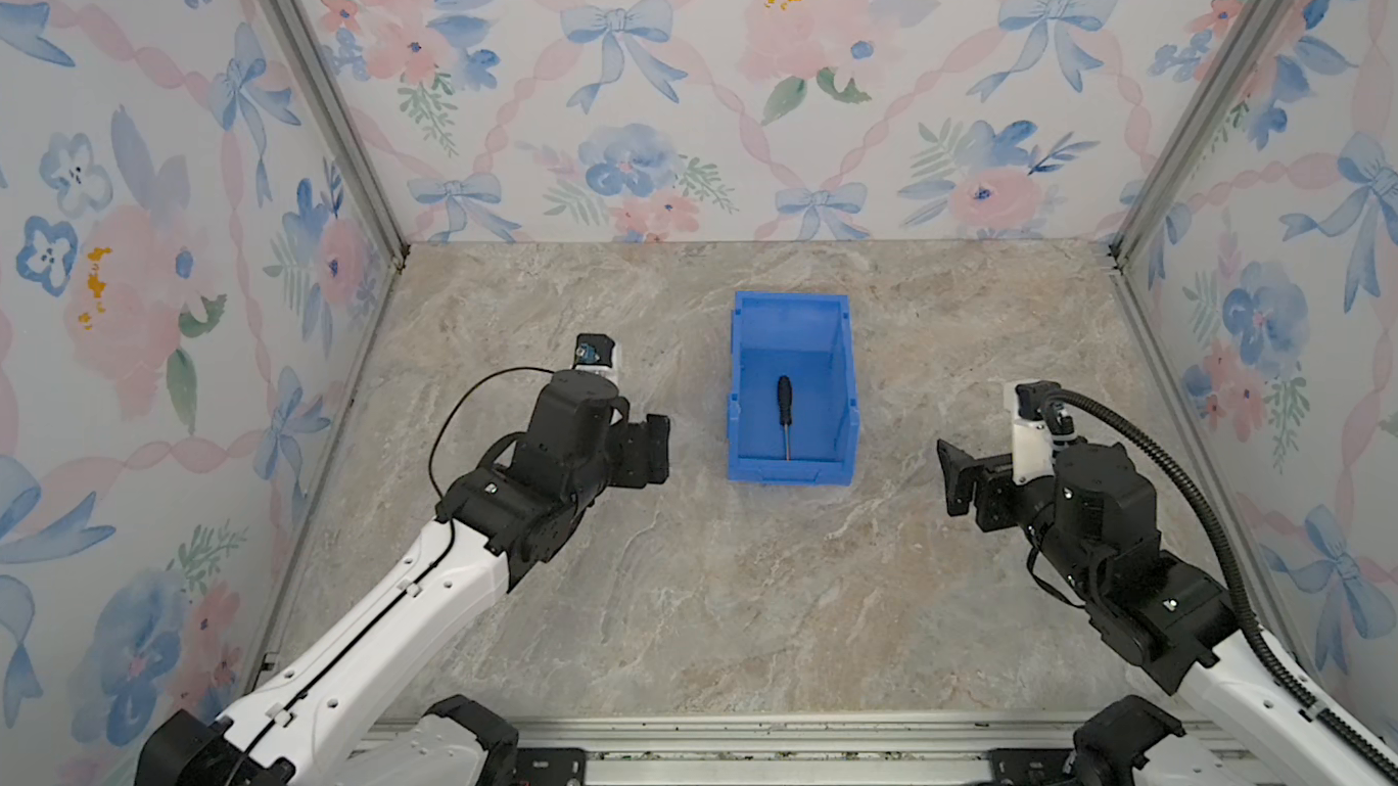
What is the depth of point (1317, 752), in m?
0.474
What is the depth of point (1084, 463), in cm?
59.2
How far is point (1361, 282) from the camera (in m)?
0.811
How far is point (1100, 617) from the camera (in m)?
0.585
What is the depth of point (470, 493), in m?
0.570
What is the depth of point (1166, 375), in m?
1.123
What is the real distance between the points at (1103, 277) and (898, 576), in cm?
61.6
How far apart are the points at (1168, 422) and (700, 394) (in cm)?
63.5
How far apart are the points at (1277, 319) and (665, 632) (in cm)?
82.6
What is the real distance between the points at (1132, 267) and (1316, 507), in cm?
48.7
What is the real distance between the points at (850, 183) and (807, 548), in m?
0.555
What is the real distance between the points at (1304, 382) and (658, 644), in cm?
80.2
